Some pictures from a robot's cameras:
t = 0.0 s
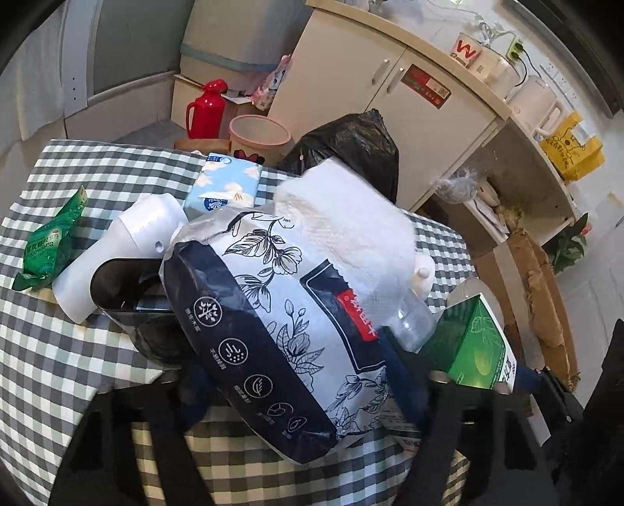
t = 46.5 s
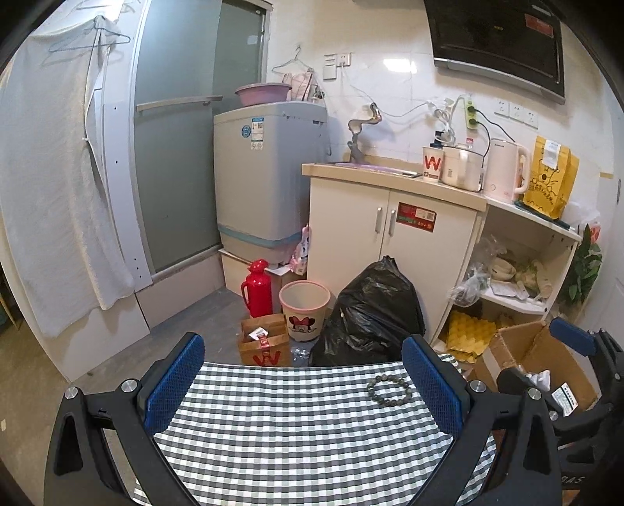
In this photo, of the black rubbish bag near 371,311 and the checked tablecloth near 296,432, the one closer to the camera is the checked tablecloth.
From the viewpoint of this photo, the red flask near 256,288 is 43.3 inches away.
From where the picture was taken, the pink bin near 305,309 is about 40.2 inches away.
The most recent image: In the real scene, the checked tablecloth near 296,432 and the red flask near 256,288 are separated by 32.8 inches, point to point.
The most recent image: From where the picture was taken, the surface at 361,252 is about 39.3 inches away.
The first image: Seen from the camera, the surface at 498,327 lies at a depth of 5.1 inches.
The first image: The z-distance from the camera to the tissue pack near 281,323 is 3.0 inches.
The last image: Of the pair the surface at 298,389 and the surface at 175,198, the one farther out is the surface at 175,198.
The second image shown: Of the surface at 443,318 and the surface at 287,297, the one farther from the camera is the surface at 287,297.
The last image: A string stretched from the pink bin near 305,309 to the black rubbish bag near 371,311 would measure 11.1 inches.
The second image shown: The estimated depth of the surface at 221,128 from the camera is 39.8 inches.
